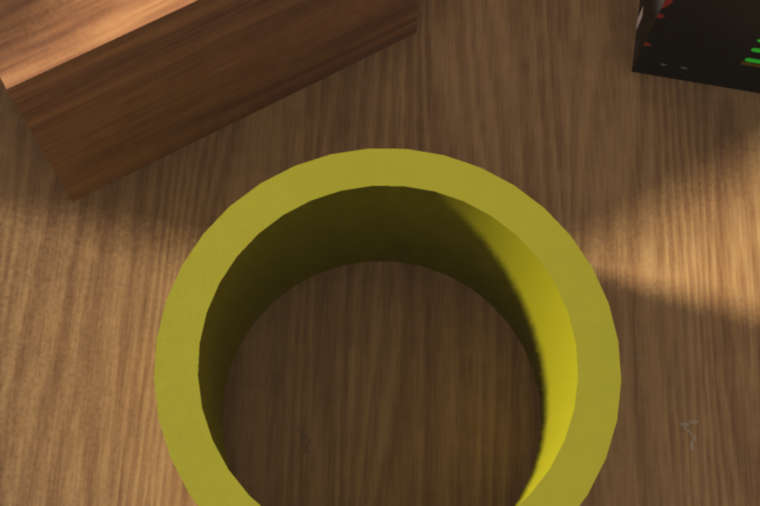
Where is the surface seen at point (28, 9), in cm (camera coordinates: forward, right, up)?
(24.7, -7.4, 5.1)

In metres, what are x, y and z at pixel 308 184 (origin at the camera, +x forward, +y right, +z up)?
(0.249, -0.015, 0.014)

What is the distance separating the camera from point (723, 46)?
294mm

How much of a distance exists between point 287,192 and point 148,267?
6.0 cm

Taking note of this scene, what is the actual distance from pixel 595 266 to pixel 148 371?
11.3 cm

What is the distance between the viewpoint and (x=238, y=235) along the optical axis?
0.244 m

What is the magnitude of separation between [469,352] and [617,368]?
0.185 feet

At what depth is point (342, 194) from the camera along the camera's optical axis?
251 millimetres

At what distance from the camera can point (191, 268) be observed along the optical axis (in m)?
0.242

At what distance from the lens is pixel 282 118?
30.7cm

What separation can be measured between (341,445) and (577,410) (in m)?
0.067

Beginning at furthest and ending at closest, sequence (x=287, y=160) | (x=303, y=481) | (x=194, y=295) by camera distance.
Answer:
(x=287, y=160), (x=303, y=481), (x=194, y=295)

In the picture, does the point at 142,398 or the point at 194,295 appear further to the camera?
the point at 142,398

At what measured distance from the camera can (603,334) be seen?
0.239 metres

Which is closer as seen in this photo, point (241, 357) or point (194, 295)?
point (194, 295)

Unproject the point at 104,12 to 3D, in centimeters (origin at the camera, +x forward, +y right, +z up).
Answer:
(24.7, -5.8, 5.0)

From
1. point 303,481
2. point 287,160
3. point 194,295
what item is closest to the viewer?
point 194,295

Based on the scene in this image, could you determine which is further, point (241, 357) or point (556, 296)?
point (241, 357)

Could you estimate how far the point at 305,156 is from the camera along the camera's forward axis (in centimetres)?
30.3

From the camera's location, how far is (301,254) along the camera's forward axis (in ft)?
0.899

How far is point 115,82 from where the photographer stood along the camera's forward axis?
0.852ft

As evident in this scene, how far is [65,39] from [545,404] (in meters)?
0.134
